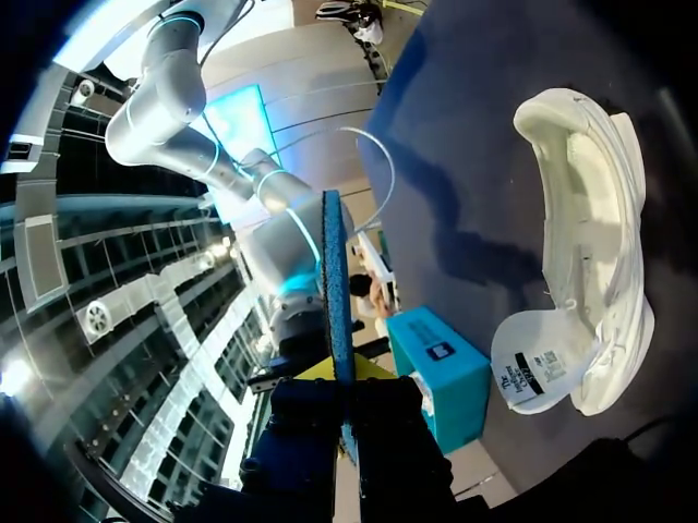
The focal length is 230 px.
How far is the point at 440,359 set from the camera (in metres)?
0.443

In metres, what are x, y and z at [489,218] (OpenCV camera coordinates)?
(0.215, -0.074, 0.297)

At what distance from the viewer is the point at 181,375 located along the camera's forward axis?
3.059 m

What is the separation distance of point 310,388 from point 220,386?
216.95 inches

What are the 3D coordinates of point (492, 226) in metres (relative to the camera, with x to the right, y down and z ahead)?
(0.219, -0.062, 0.295)

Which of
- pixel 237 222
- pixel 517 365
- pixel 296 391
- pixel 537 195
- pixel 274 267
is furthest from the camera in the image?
pixel 237 222

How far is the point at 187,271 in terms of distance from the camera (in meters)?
4.164

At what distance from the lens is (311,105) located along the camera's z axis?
1.763 m

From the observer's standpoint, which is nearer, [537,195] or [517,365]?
[517,365]

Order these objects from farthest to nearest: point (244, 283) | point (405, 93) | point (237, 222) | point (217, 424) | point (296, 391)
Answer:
point (244, 283) → point (217, 424) → point (237, 222) → point (405, 93) → point (296, 391)

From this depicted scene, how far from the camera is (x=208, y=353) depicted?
162.39 inches

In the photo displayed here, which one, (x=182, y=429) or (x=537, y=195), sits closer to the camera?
(x=537, y=195)

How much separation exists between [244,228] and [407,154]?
209.4 centimetres

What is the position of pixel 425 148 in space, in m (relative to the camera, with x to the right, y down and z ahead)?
(0.160, -0.240, 0.406)

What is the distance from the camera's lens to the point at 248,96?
129.0 cm

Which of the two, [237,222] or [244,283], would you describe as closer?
[237,222]

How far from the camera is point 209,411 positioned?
3.634m

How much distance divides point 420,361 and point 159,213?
599.0 cm

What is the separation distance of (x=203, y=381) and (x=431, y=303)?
4.881 metres

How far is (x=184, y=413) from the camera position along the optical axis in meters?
2.708

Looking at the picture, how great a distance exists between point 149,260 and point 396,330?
208.09 inches

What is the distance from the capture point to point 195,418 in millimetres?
3137

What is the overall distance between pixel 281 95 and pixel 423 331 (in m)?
2.259
